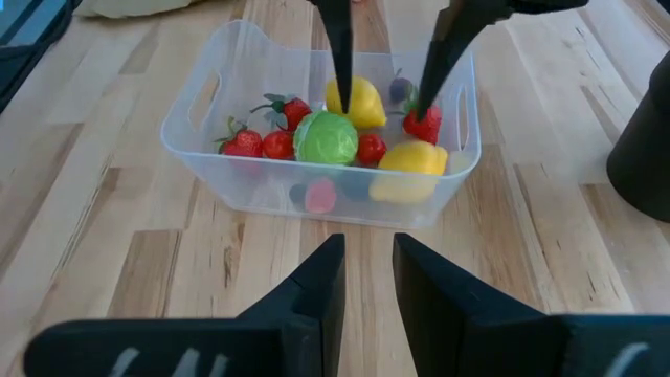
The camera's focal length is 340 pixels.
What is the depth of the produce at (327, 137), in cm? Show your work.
Actual size ≈ 4.7 cm
Edge pixels: (294, 137), (357, 137)
Size in the image = 357 - 294 = 63 px
Depth = focal length · actual size / size in the image = 340 · 4.7 / 63 = 25.4 cm
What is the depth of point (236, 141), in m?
0.280
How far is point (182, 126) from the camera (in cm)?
24.1
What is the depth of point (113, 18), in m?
0.420
